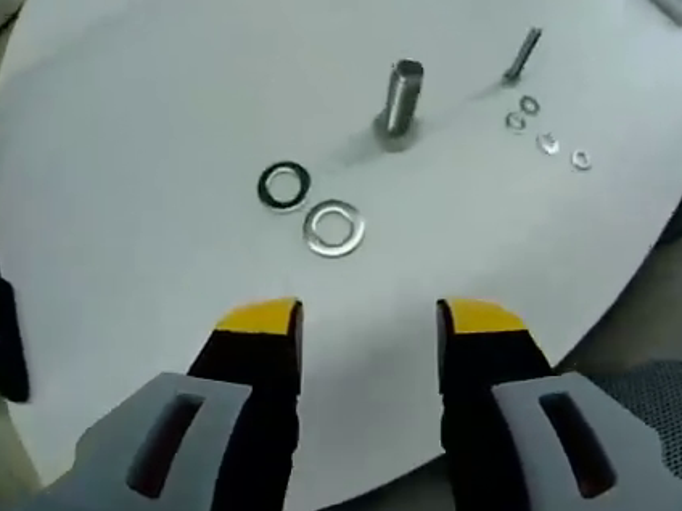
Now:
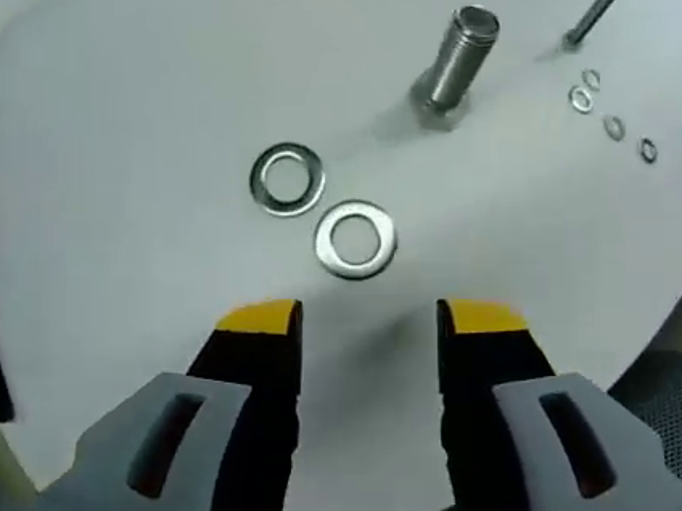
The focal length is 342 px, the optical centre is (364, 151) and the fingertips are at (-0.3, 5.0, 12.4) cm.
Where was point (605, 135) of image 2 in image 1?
[539, 151]
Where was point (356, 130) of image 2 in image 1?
[334, 149]
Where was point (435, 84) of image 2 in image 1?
[388, 117]
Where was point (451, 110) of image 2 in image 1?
[402, 136]
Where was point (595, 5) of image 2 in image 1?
[524, 46]
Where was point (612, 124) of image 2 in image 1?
[545, 141]
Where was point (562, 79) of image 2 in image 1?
[500, 107]
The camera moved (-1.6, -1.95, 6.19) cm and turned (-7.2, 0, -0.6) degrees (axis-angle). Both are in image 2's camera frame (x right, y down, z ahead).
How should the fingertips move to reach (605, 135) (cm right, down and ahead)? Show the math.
Match in image 1: (539, 151)
Lens distortion: too large to triangulate
Depth ~ 17.5 cm
Right of the camera ~ 15.1 cm
Down from the camera ~ -1.0 cm
From the fingertips = (right, down, depth) - fingertips = (15.1, -1.0, 17.5) - (-0.3, 5.0, 12.4) = (15.4, -6.0, 5.1) cm
Between the fingers? no
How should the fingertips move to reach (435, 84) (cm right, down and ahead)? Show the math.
Match in image 1: (388, 117)
Lens distortion: small
With the camera's turn undone = (388, 117) rotated by (7.2, 0, 0.6) degrees = (389, 73)
Shift in x = 389 - 435 = -46 px
Pixels from centre = 389 - 364 = 25 px
Depth = (focal length * move right - pixels from centre * move ahead) / shift = (342 * (-1.6) - 25 * 6.19) / (-46) = (-547.2 - 154.75) / (-46) = -701.95 / (-46) = 15.3 cm
Right of the camera ~ 3.3 cm
Down from the camera ~ -3.1 cm
From the fingertips = (right, down, depth) - fingertips = (3.3, -3.1, 15.3) - (-0.3, 5.0, 12.4) = (3.6, -8.1, 2.9) cm
Between the fingers? no
